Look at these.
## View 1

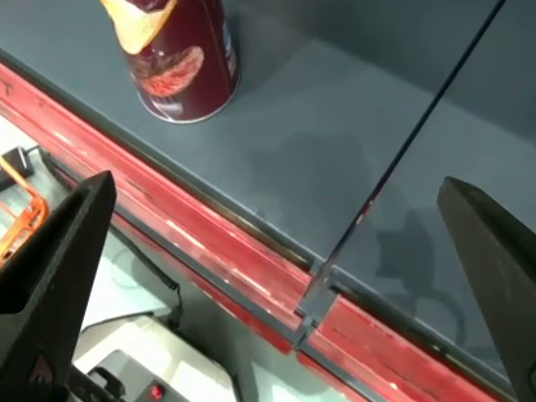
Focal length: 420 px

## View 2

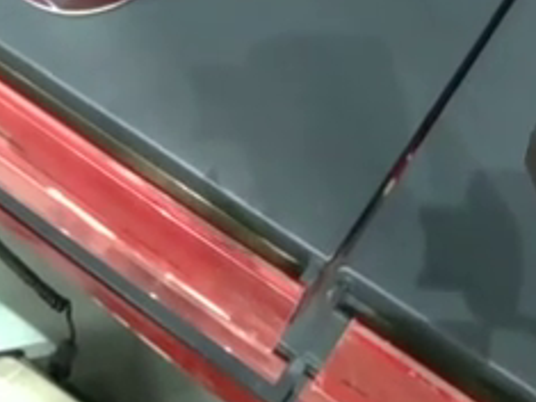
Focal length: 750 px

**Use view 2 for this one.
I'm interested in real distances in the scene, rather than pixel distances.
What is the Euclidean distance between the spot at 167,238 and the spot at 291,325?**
5.2 cm.

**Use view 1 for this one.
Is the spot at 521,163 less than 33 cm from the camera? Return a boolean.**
True

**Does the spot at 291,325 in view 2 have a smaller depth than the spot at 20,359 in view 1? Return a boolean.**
False

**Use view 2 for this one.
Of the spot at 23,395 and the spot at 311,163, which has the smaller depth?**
The spot at 311,163.

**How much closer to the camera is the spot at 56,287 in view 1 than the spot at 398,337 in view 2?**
15.2 cm.

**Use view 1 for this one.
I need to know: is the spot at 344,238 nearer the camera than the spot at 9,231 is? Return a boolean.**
True

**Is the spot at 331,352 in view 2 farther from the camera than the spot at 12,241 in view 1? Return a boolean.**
False

